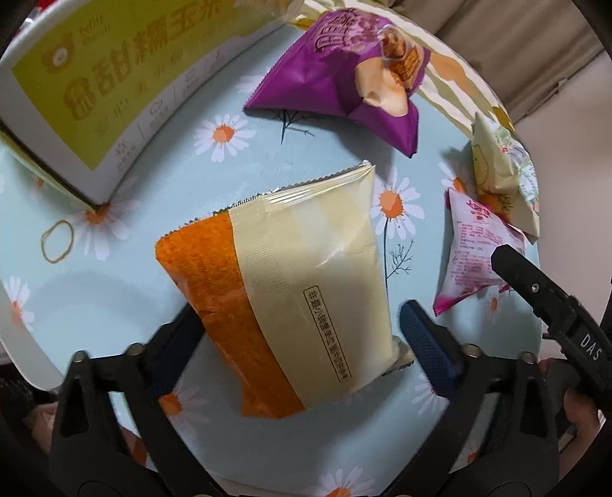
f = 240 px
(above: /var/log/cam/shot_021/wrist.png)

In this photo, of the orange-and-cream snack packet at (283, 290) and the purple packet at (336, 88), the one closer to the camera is the orange-and-cream snack packet.
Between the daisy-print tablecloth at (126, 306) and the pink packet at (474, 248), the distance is 23 centimetres.
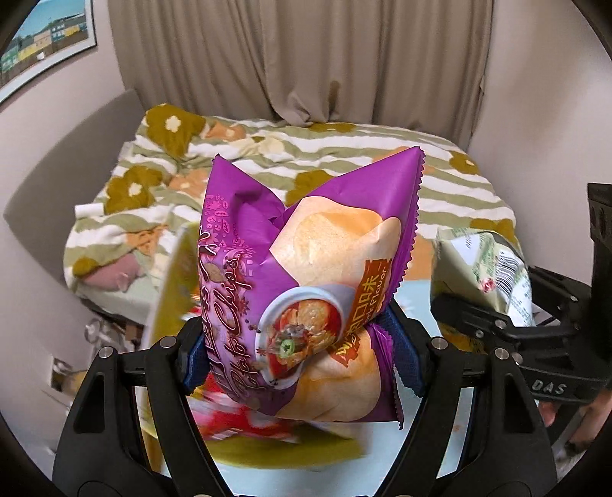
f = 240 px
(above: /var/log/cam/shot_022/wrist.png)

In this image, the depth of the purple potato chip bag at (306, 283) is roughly 7 centimetres.
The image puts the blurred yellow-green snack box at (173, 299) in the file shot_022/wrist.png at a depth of 27 centimetres.
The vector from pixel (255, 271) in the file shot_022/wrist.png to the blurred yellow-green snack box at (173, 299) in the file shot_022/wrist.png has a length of 28 centimetres.
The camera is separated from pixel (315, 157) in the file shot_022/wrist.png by 98 centimetres.
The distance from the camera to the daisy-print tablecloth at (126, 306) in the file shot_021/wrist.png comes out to 10 centimetres.
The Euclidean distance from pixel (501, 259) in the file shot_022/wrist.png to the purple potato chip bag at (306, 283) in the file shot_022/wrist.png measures 13 centimetres.
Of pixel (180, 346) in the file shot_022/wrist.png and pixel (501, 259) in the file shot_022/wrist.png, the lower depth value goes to pixel (180, 346) in the file shot_022/wrist.png.
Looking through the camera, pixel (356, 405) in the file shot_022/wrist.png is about 8 centimetres away.
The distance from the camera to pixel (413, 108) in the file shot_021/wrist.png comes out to 13 centimetres.
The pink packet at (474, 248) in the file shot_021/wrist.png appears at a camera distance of 14 centimetres.
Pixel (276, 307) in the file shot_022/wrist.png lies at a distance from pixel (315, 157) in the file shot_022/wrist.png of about 98 centimetres.
